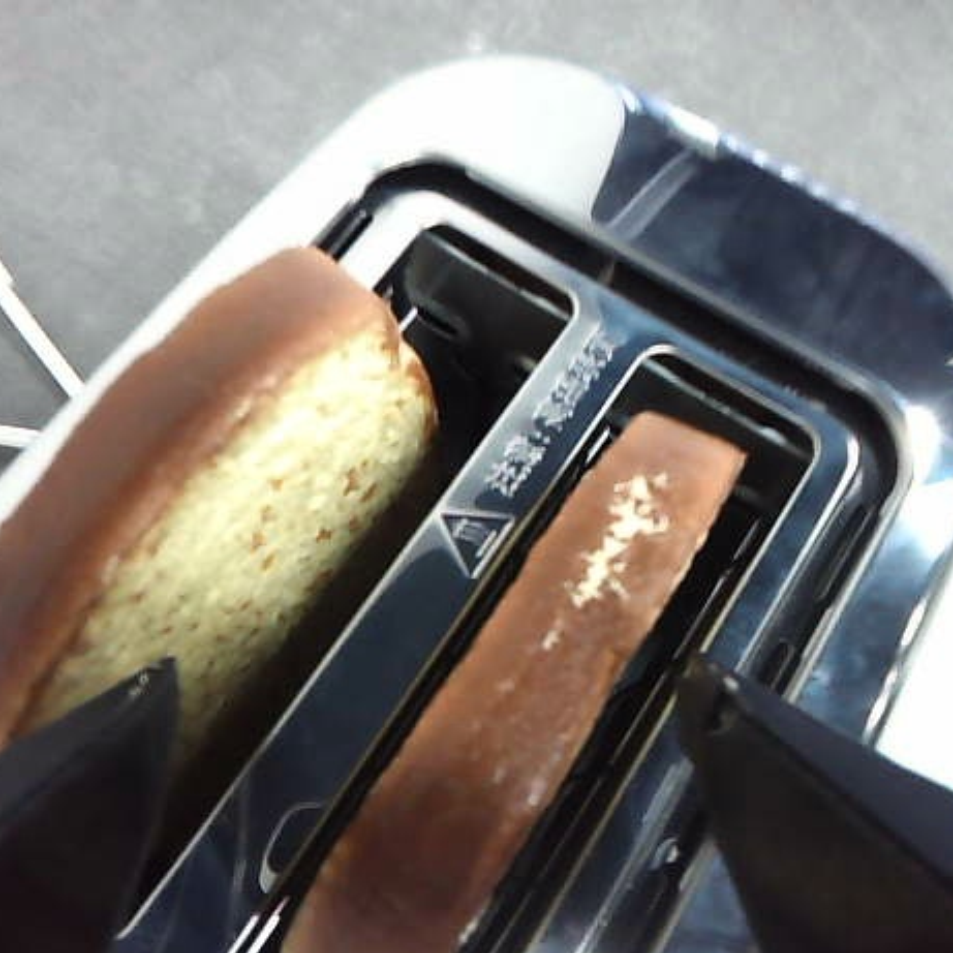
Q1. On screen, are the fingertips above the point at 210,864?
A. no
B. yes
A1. B.

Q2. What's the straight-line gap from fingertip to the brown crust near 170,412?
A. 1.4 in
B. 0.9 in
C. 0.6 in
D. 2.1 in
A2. D.

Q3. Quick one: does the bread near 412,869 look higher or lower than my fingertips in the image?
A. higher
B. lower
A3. B.

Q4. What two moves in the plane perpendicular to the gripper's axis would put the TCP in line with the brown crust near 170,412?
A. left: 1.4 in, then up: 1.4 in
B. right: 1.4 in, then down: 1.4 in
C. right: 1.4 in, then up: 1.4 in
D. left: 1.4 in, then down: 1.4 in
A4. A.

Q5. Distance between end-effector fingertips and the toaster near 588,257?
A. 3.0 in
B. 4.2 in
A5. B.

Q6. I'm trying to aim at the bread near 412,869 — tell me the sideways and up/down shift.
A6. Left: 0.1 in, then down: 0.4 in.

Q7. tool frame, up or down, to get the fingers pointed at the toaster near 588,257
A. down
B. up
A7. B.

